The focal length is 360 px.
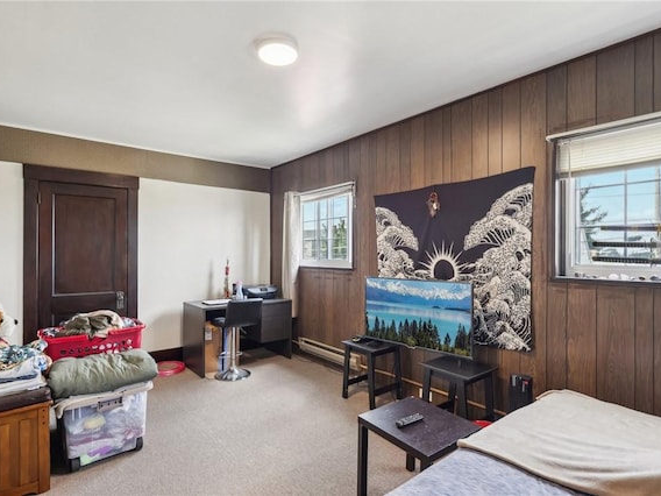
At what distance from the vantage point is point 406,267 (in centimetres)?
328

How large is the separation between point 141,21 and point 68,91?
4.20ft

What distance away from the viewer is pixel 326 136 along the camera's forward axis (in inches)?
151

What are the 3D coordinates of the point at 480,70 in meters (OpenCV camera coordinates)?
(1.01, -1.21, 2.46)

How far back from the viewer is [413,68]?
2407mm

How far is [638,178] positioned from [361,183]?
2228 millimetres

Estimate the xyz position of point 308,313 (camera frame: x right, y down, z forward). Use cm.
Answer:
(-28, 83, 450)

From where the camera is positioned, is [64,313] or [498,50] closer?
[498,50]

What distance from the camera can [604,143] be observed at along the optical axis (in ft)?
7.38

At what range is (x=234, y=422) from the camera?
279cm

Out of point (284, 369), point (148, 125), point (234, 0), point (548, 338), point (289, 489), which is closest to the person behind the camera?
point (234, 0)

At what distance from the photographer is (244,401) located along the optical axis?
10.5 ft

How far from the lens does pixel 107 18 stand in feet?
5.99

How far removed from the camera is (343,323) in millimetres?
3996

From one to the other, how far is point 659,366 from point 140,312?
4470 mm

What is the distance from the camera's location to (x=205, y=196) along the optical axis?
455cm

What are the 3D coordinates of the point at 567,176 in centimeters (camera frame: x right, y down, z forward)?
(153, -46, 237)

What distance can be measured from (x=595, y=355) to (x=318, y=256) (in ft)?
9.70

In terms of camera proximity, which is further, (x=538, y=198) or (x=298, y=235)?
(x=298, y=235)

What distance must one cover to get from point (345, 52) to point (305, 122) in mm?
1247

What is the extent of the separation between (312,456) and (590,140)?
2685mm

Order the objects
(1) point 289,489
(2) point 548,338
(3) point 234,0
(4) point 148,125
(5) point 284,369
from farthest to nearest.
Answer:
(5) point 284,369 → (4) point 148,125 → (2) point 548,338 → (1) point 289,489 → (3) point 234,0

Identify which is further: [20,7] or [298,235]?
[298,235]
